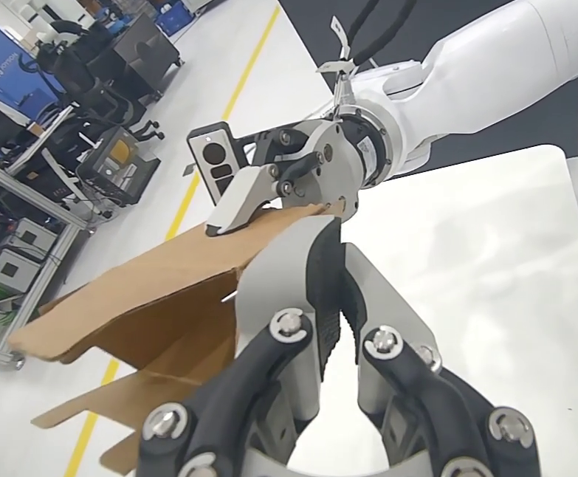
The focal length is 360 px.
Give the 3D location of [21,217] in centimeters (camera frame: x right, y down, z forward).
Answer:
(-209.8, -16.4, 297.5)

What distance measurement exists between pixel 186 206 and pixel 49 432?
4.983 ft

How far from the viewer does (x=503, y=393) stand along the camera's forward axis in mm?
380

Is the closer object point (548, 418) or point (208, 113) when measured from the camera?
point (548, 418)

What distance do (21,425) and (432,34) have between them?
2.929 meters

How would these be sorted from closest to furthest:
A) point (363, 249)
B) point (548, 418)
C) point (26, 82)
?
point (548, 418), point (363, 249), point (26, 82)

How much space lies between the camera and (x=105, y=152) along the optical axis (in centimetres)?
289.7

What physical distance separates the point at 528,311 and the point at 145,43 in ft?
15.784

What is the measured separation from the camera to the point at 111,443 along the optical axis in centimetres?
170.1

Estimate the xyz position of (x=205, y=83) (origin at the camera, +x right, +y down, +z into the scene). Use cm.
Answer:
(-84.2, -156.9, 373.0)

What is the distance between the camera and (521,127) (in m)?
1.103

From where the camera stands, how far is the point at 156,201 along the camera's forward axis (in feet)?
9.182

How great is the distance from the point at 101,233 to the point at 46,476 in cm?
177.0

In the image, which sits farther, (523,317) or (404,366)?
(523,317)

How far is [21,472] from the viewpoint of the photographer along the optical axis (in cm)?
197.4

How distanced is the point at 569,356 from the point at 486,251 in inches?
6.91

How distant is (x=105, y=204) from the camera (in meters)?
3.088

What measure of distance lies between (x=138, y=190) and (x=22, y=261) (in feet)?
3.126

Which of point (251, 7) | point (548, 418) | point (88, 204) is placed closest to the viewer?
point (548, 418)

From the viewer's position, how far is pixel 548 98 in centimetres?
99.9

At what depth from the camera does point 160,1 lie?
22.955 feet

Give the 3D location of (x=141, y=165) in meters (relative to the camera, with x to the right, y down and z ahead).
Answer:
(-1.219, -0.602, 3.100)

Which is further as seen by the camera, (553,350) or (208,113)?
(208,113)
